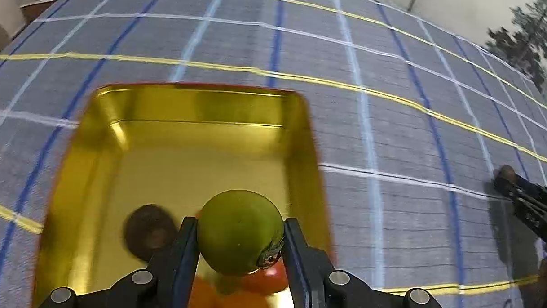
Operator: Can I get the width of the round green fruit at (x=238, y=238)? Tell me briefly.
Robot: Looks like 34 millimeters.
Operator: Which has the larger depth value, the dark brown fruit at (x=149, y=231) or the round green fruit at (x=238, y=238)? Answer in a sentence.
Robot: The dark brown fruit lies farther out.
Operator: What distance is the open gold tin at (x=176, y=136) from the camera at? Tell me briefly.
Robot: 239 millimeters, roughly.
